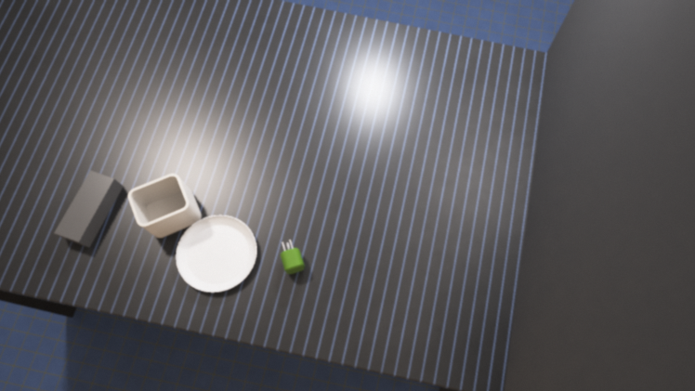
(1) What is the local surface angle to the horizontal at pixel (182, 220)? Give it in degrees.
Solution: 90
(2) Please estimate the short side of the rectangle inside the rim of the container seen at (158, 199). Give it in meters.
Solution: 0.062
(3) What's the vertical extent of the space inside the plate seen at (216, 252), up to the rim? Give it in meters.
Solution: 0.010
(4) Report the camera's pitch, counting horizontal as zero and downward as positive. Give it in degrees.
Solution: 69
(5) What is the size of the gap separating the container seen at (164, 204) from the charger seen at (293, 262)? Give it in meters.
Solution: 0.154
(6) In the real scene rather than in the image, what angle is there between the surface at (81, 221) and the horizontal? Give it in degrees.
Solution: 0
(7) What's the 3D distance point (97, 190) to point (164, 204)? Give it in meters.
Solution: 0.108
